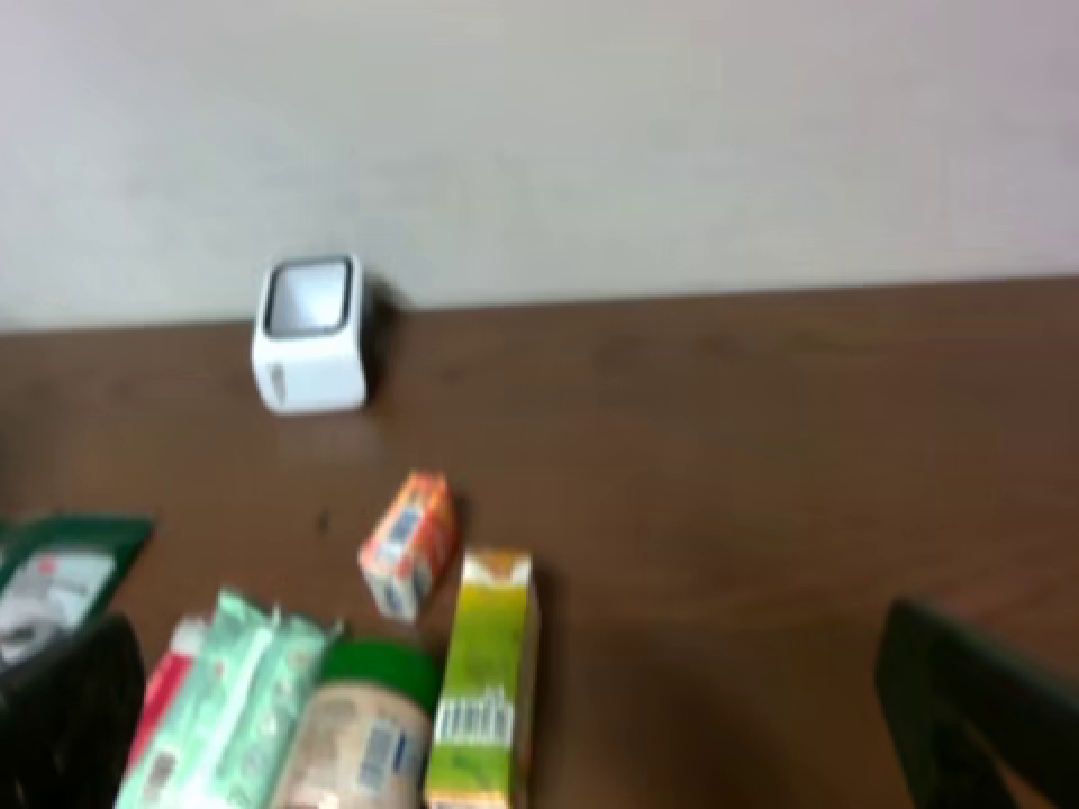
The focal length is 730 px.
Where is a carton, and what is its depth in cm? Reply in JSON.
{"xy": [482, 738], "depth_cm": 32.2}
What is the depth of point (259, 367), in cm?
57.5
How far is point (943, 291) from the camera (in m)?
0.635
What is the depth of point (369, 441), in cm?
57.1
